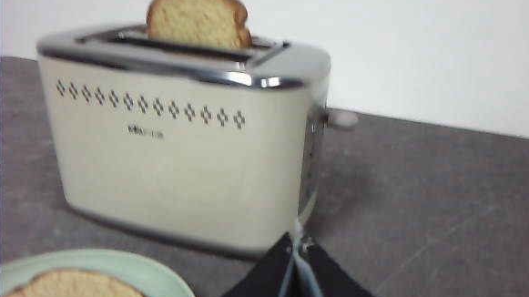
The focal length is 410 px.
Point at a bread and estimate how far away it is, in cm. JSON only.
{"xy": [201, 15], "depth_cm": 35.6}
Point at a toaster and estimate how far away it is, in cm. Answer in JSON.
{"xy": [187, 141], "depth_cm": 33.1}
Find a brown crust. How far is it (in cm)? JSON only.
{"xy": [239, 8], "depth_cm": 37.0}
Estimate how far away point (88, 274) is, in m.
0.329
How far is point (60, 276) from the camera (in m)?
0.322
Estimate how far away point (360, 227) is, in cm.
45.1
